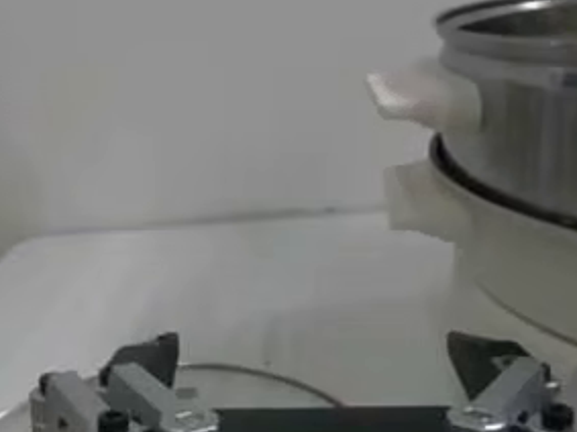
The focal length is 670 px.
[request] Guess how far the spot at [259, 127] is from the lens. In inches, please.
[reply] 26.6 inches
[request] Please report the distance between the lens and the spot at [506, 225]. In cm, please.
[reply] 29.1 centimeters
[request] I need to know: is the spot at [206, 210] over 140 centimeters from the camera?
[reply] No
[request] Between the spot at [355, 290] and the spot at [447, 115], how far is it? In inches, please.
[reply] 10.5 inches
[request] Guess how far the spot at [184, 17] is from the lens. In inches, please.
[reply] 25.1 inches
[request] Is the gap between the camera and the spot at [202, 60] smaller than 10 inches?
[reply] No
